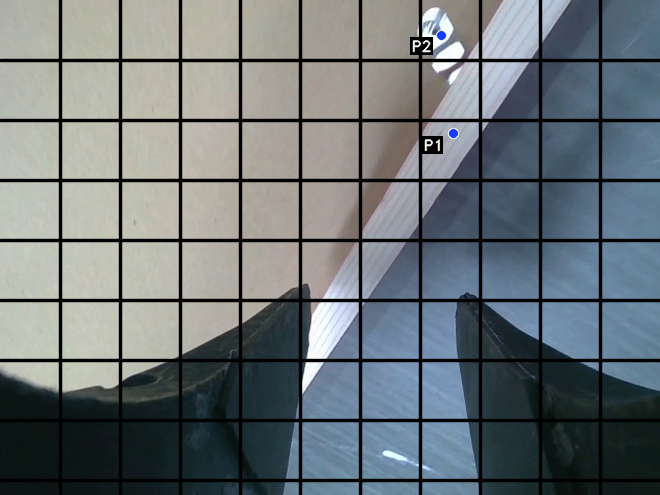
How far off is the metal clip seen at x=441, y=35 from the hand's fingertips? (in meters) 0.085 m
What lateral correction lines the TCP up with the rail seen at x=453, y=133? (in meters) 0.023 m to the right
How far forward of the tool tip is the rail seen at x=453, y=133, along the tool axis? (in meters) 0.032 m
